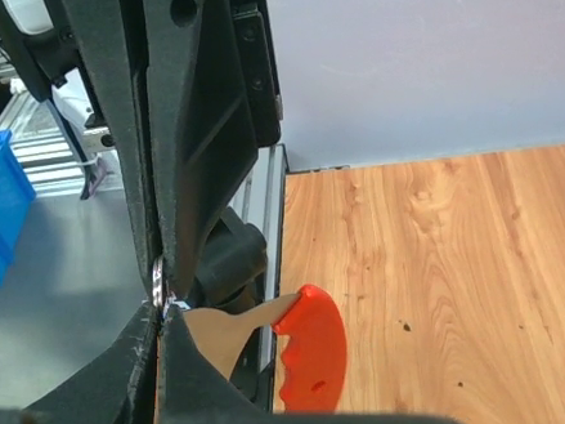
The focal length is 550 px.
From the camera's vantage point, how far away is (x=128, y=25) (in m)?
0.16

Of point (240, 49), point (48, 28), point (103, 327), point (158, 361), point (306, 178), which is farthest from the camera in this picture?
point (306, 178)

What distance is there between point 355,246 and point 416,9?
0.28m

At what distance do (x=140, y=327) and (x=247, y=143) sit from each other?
101 mm

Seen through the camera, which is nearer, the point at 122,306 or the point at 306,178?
the point at 122,306

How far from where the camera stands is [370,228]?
0.68 meters

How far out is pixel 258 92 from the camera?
0.20 metres

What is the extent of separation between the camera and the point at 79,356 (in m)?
0.60

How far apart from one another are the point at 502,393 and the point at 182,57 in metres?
0.46

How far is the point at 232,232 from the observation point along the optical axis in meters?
0.51

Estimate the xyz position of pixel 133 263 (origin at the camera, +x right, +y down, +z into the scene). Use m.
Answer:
(-0.194, 0.067, 0.696)

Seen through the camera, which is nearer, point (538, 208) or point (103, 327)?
point (103, 327)

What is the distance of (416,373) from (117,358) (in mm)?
484

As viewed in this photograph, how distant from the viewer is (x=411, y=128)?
79.9 centimetres

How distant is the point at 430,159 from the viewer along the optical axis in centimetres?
75.6

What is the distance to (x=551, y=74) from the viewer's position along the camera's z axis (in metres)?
0.74

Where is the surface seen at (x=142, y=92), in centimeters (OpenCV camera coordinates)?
(-4.1, -3.5, 15.9)

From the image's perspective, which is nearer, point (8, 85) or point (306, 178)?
point (306, 178)

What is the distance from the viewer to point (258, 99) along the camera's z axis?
0.20 meters

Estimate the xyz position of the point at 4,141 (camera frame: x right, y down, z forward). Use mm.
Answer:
(-406, -106, 760)

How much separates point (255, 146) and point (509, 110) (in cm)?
65.2

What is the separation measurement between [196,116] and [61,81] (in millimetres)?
383

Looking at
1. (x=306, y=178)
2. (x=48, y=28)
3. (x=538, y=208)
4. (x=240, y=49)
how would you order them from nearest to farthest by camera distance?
(x=240, y=49) < (x=48, y=28) < (x=538, y=208) < (x=306, y=178)
